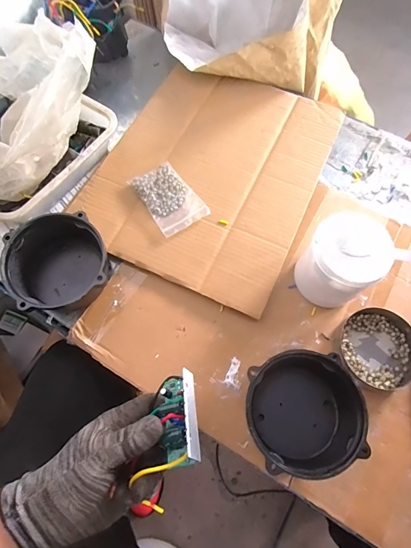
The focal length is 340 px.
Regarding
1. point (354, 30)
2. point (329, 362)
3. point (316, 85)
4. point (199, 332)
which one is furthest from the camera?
point (354, 30)

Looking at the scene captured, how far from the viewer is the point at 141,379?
1.466 ft

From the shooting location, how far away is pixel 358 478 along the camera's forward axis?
16.33 inches

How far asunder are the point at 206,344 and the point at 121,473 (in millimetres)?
189

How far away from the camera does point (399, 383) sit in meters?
0.447

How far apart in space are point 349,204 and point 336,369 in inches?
11.93

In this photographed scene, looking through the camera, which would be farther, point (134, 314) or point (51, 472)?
point (134, 314)

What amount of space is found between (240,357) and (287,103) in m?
0.463

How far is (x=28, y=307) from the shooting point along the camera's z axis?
0.416m

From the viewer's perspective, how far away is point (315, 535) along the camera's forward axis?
837 millimetres

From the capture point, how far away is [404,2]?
178.2 centimetres

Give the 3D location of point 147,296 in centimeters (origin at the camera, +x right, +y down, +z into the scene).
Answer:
(-8.3, 3.2, 48.9)

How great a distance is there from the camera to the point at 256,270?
496 millimetres

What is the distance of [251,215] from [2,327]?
2.378 feet

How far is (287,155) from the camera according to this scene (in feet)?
1.918

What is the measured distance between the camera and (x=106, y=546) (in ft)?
1.349

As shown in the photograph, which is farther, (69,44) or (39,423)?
(39,423)

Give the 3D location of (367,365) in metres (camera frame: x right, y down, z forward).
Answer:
(0.215, 0.122, 0.457)

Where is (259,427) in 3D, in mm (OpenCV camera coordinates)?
(66, 187, 418)

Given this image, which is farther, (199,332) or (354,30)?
(354,30)

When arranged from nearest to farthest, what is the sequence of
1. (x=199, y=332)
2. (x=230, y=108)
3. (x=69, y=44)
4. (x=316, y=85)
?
(x=69, y=44) → (x=199, y=332) → (x=230, y=108) → (x=316, y=85)

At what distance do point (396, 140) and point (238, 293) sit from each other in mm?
435

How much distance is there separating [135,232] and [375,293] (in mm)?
367
